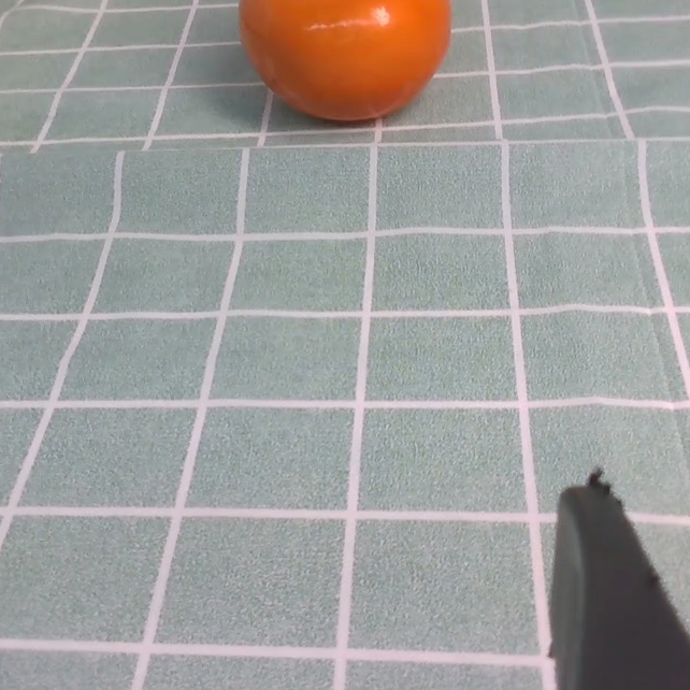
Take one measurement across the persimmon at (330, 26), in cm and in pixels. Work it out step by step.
Physical size ≈ 8.2 cm
Edge pixels: (240, 19), (450, 37)
Size in the image = √((450 − 240)² + (37 − 19)²) = 211 px
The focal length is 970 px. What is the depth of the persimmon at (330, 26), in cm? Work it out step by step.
Depth = focal length × physical size / size in the image = 970 × 8.2 / 211 = 37.7 cm
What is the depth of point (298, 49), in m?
0.369
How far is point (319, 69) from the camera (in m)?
0.370
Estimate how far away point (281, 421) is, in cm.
28.7
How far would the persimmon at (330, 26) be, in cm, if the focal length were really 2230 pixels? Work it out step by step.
Depth = focal length × physical size / size in the image = 2230 × 8.2 / 211 = 86.7 cm
